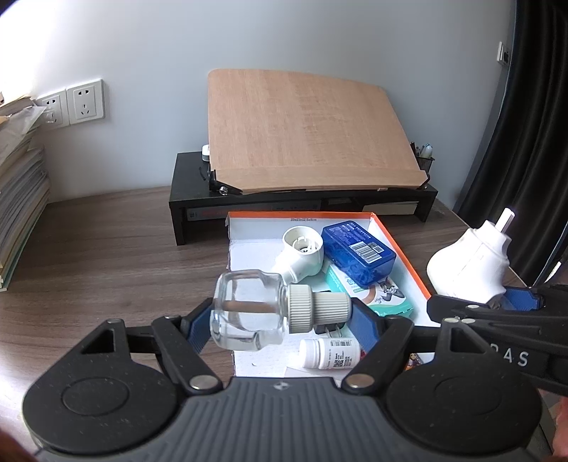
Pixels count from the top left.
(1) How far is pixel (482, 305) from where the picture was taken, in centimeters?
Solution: 12.1
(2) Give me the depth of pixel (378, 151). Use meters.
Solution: 0.447
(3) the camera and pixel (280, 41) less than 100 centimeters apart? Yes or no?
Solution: yes
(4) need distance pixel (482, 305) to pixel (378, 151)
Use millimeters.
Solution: 389
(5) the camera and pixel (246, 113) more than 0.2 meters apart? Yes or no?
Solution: yes
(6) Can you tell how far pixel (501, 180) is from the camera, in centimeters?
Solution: 66.7
